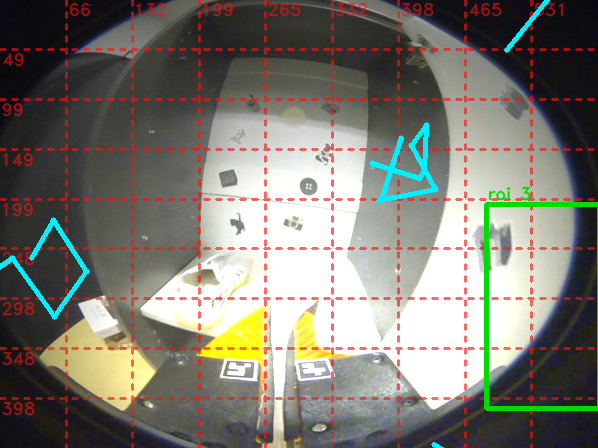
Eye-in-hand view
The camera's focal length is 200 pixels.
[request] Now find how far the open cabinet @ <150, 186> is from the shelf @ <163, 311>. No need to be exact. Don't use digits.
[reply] Twenty centimetres
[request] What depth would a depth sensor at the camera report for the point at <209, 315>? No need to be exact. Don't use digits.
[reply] Nineteen centimetres
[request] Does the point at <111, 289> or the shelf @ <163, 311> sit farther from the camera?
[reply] The shelf @ <163, 311>
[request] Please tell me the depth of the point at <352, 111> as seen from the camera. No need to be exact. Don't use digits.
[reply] Thirty-seven centimetres
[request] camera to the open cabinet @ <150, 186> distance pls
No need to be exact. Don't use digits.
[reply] Twenty-two centimetres
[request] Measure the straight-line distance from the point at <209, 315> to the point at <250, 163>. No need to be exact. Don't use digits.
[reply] Thirty-three centimetres
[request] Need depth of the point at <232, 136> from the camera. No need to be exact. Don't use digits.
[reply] Thirty-seven centimetres
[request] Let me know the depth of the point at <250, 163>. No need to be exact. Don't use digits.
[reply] Thirty-eight centimetres
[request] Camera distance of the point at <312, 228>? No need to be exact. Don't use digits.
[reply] Forty-two centimetres
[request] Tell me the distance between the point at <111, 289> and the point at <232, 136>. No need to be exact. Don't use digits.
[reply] Thirty-nine centimetres
